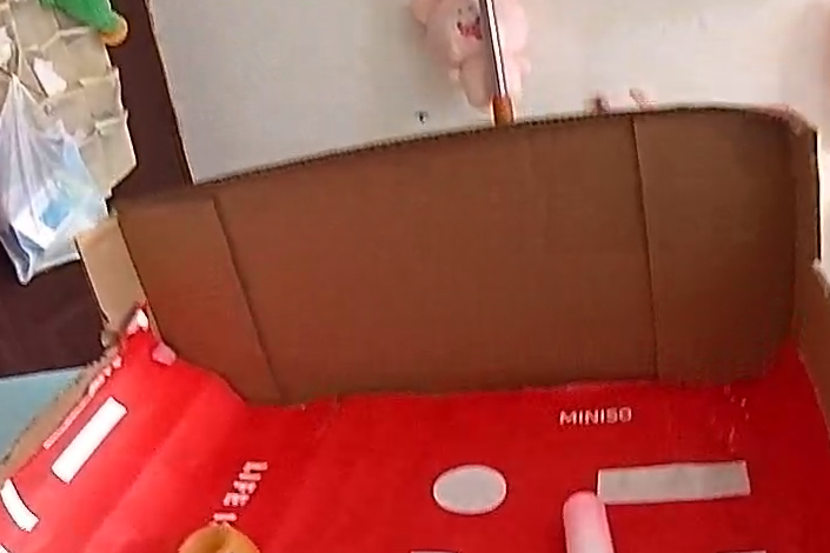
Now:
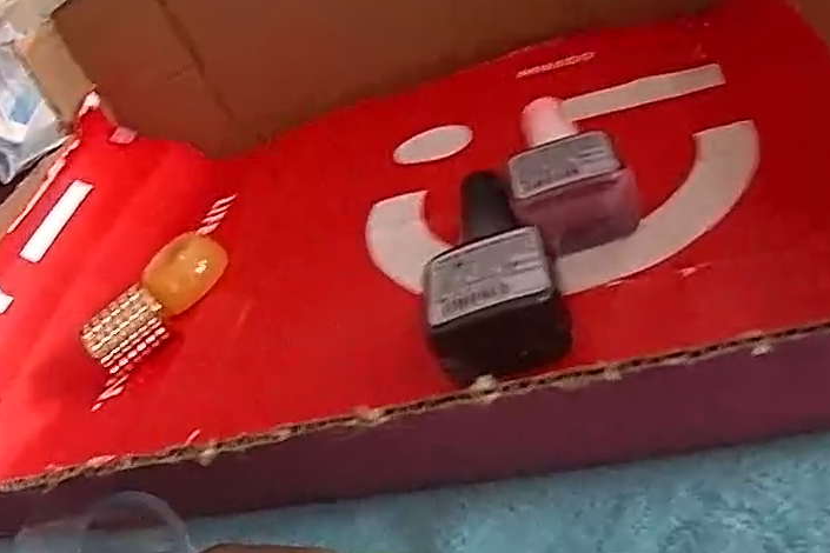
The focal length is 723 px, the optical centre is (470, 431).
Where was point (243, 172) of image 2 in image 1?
[276, 435]
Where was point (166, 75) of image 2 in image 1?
[219, 311]
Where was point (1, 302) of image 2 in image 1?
[28, 521]
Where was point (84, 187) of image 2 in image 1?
[119, 408]
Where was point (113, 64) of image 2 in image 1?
[167, 279]
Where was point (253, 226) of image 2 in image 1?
[286, 521]
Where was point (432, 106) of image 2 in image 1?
[473, 431]
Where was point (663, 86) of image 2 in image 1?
[694, 480]
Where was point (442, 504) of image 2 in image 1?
out of view
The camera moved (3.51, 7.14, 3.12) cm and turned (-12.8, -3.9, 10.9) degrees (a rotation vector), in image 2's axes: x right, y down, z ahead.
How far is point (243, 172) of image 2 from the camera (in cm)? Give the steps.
Match in image 1: (276, 435)
Lens distortion: too large to triangulate
Estimated depth ~ 35.4 cm
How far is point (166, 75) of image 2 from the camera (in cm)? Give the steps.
Match in image 1: (219, 311)
Lens distortion: too large to triangulate
Estimated depth ~ 34.0 cm
